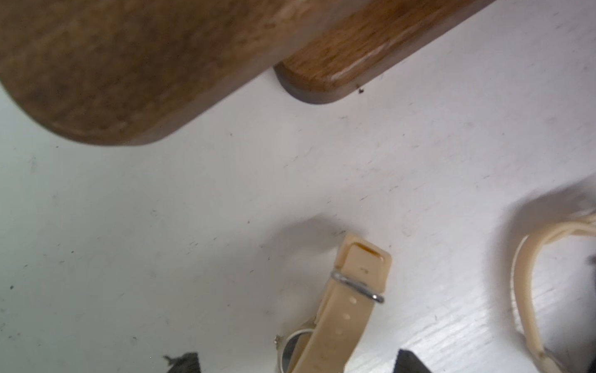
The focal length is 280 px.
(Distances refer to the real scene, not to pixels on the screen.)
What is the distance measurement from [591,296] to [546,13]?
0.382ft

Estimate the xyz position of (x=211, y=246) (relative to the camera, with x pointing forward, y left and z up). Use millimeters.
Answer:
(143, 45, -29)

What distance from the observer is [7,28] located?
0.07 m

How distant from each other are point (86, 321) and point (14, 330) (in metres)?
0.05

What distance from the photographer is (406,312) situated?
127 millimetres

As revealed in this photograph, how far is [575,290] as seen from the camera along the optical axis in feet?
0.39

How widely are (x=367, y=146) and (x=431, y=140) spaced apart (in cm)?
2.9

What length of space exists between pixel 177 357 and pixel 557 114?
8.26 inches

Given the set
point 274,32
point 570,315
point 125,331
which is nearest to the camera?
point 274,32

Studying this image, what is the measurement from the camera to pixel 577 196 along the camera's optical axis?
12.1 centimetres

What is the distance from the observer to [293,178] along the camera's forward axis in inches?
5.49

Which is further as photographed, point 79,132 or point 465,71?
point 465,71

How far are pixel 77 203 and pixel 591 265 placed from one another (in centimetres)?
25.4

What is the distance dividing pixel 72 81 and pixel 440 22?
0.423 feet

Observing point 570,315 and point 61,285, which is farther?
point 61,285

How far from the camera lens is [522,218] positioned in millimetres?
123

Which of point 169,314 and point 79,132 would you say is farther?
point 169,314

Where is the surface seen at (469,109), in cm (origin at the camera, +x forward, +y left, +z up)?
(12.9, -7.7, 3.2)

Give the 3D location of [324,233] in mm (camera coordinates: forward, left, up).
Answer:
(135, -13, -22)

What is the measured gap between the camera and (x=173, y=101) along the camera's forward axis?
0.223ft

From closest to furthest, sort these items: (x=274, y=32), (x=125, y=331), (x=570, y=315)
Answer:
1. (x=274, y=32)
2. (x=570, y=315)
3. (x=125, y=331)

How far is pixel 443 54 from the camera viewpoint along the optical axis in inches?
5.23

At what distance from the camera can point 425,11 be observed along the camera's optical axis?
0.12 metres
